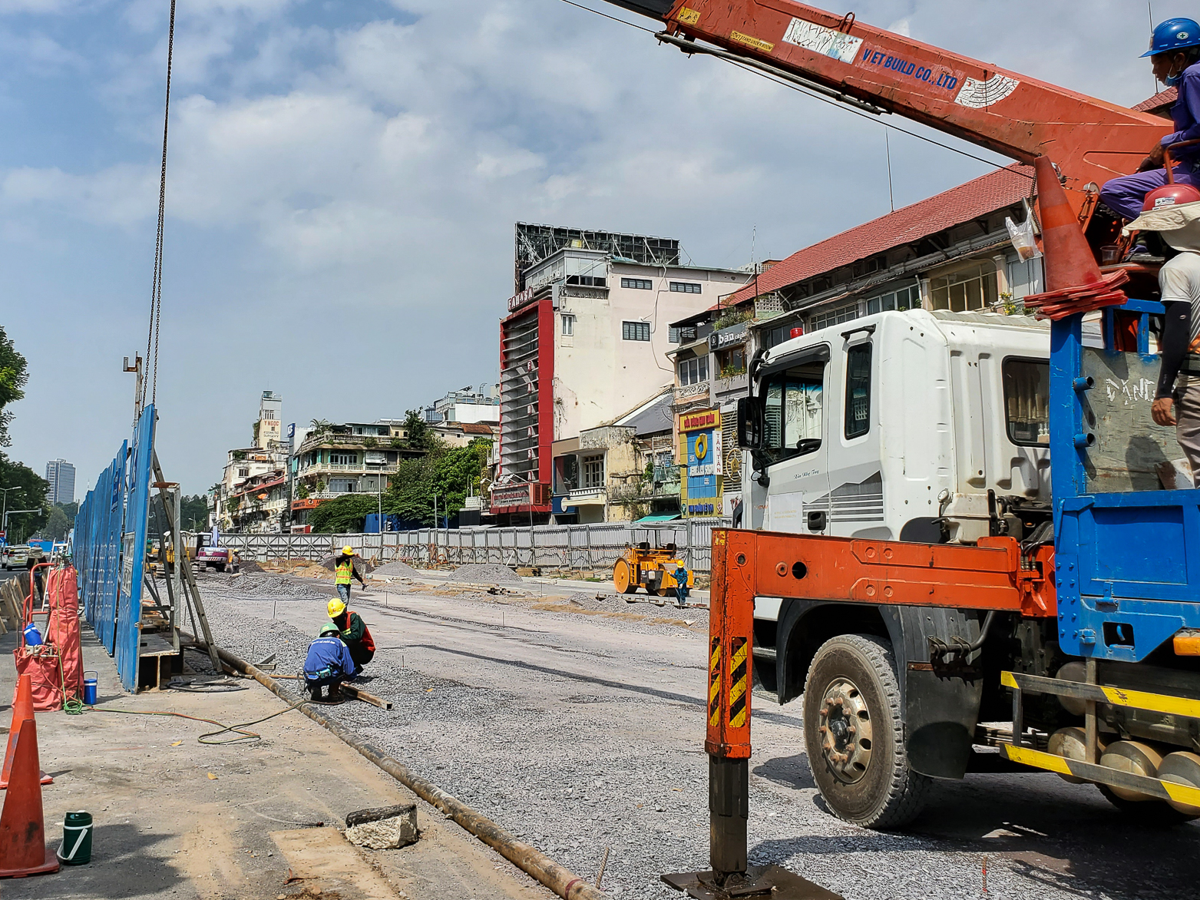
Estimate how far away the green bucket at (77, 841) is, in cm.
537.1
